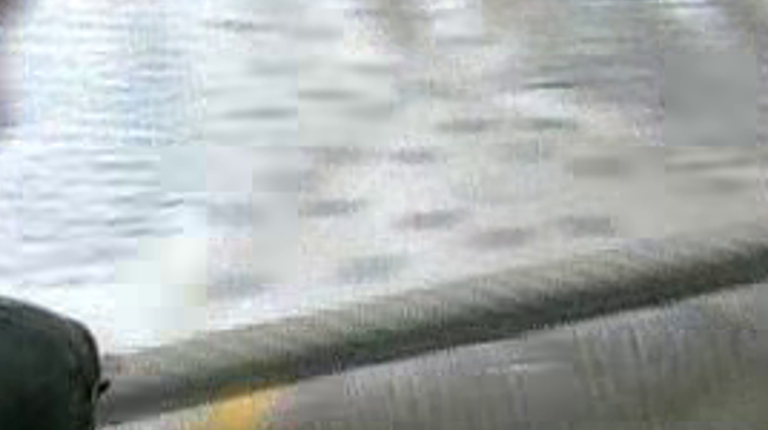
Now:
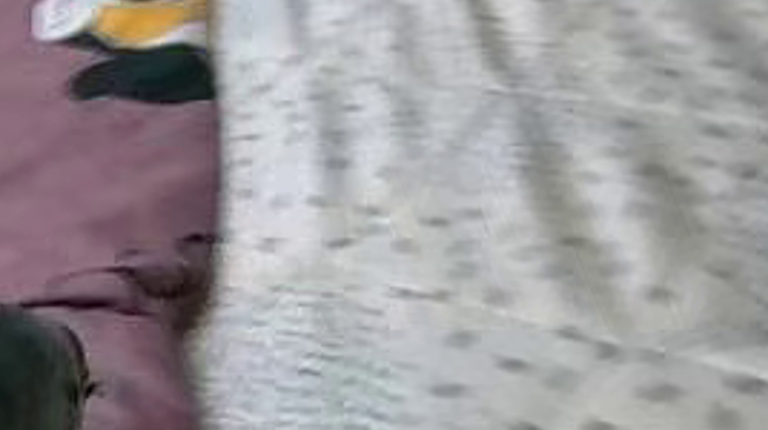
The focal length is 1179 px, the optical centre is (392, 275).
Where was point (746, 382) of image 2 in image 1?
[548, 120]
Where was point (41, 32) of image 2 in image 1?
out of view
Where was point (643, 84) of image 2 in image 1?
out of view
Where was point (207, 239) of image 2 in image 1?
out of view
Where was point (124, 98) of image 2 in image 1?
out of view
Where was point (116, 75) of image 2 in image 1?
out of view
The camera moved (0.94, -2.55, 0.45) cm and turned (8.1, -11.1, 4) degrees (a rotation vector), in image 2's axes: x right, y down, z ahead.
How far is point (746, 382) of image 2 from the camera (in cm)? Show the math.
Match in image 1: (548, 120)
Lens distortion: small
Without the rotation = (548, 120) rotated by (-8.1, 11.1, -4) degrees = (781, 266)
Shift in y = 266 - 382 = -116 px
Pixels from centre = 266 - 275 = -9 px
Depth = (focal length * move down - pixels from centre * move ahead) / shift = (1179 * (-2.55) - (-9) * 0.45) / (-116) = (-3006.45 - (-4.05)) / (-116) = -3002.4 / (-116) = 25.9 cm
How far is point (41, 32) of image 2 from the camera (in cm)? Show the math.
Match in image 1: out of view, so can't triangulate
Depth by eye: about 46.7 cm
